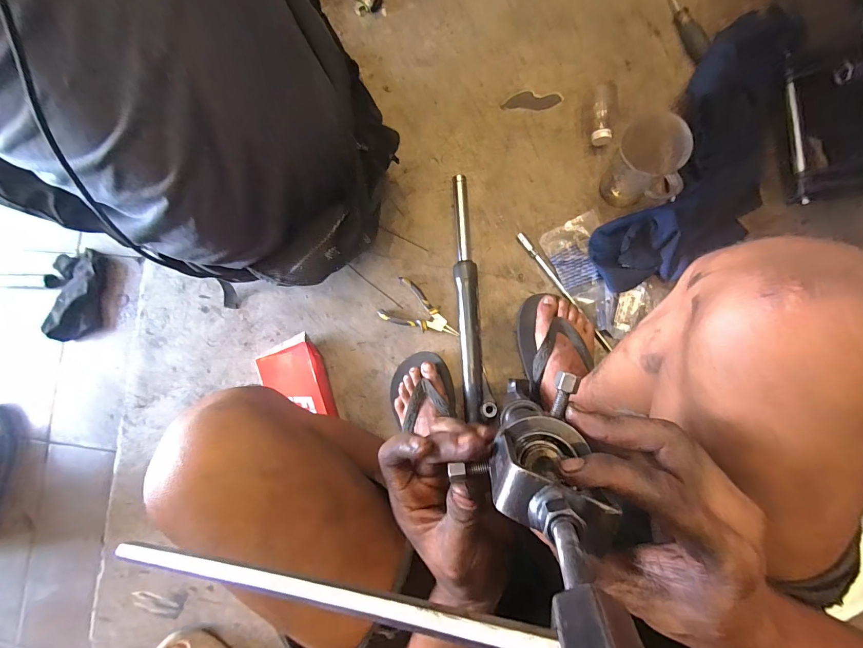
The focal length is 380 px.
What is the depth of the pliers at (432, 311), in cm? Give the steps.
Edges: (377, 312), (458, 335)
Actual size across the line of sight: about 14.9 cm
Size in the image = sqrt((458 - 377)^2 + (335 - 312)^2) = 84 px
Depth = focal length * actual size / size in the image = 380 * 14.9 / 84 = 67.4 cm
